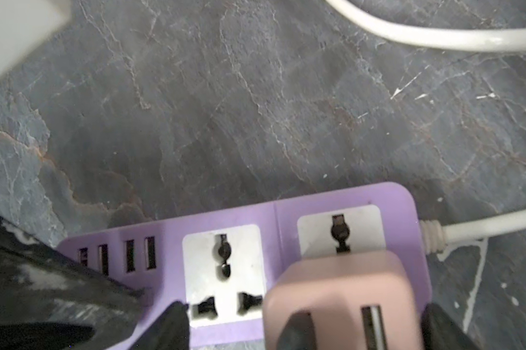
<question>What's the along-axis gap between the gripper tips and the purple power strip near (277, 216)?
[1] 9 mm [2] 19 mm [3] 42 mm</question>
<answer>[3] 42 mm</answer>
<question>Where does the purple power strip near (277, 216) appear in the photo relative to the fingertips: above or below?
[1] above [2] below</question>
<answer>[1] above</answer>
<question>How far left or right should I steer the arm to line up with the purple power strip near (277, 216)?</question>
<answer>13 mm left</answer>
